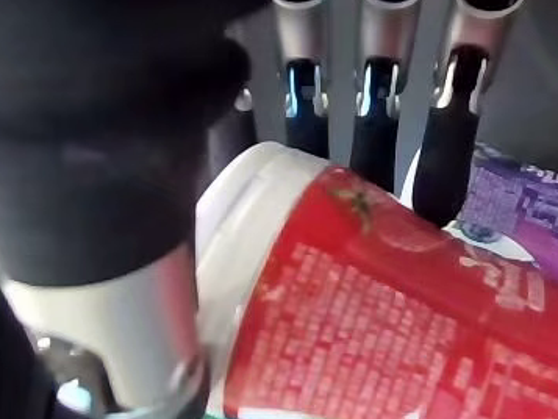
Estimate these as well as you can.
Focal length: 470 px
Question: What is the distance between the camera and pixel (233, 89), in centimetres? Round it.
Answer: 6

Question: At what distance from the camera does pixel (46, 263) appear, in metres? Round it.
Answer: 0.06

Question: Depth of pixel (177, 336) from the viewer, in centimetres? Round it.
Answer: 8

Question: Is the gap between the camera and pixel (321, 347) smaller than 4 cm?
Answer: No

